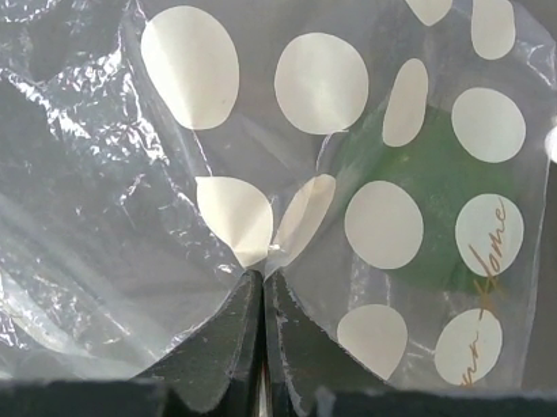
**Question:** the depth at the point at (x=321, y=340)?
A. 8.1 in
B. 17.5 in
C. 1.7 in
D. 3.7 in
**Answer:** D. 3.7 in

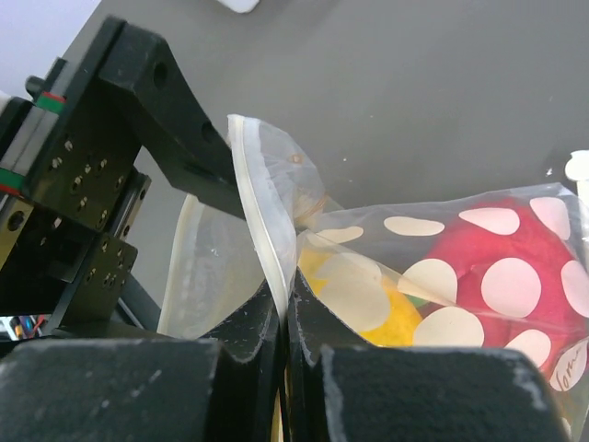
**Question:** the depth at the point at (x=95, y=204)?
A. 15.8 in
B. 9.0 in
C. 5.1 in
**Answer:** C. 5.1 in

